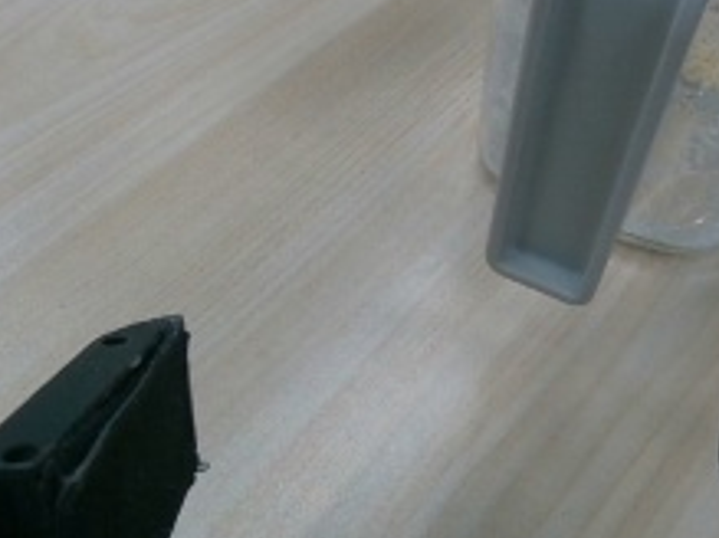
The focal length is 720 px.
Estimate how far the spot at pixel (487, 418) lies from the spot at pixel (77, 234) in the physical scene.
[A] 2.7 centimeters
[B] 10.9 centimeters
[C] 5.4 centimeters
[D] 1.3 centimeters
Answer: [B]
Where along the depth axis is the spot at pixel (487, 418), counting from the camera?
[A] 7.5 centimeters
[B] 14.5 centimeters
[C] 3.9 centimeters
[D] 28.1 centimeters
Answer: [B]
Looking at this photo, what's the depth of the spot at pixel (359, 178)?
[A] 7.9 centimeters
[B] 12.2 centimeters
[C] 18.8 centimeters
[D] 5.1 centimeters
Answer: [C]
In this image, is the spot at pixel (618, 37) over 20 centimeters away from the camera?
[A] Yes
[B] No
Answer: [B]
